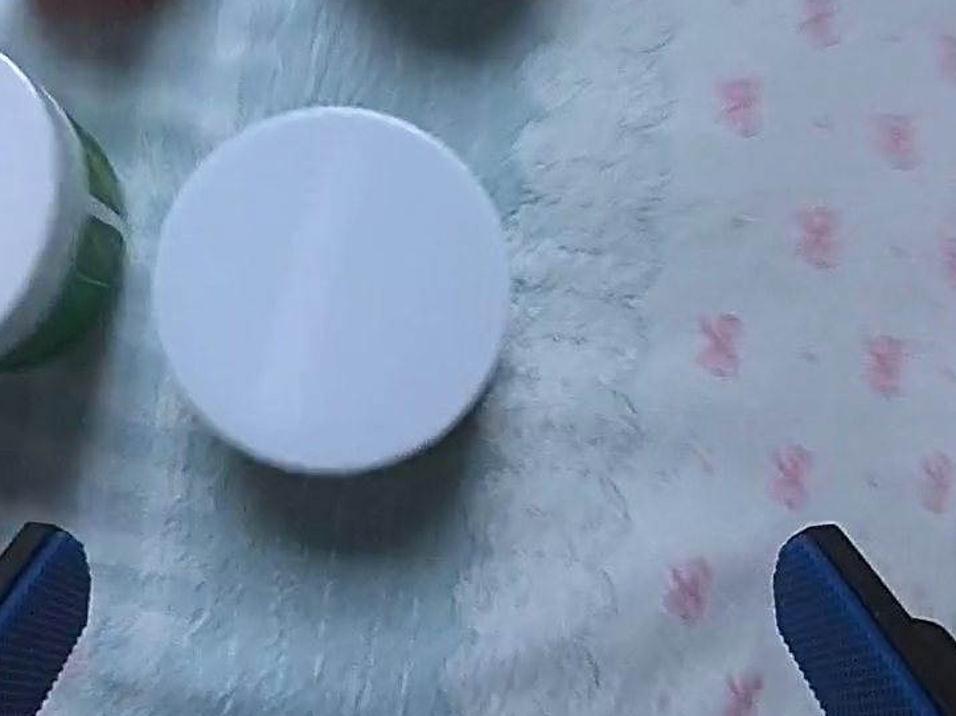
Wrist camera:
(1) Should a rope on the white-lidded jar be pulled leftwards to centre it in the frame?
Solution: no
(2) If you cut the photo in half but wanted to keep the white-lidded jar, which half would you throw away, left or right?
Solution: right
